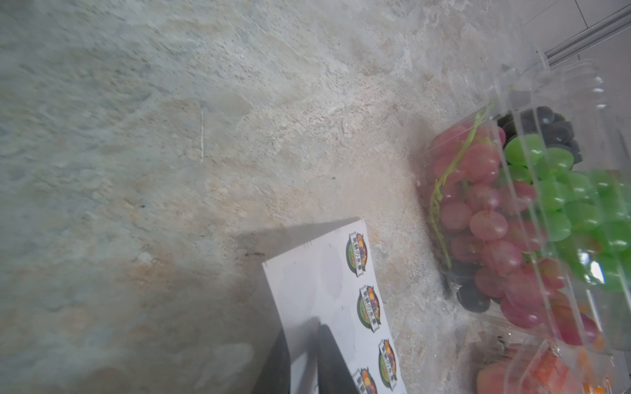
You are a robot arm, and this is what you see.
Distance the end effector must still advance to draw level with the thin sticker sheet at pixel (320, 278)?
about 1.2 centimetres
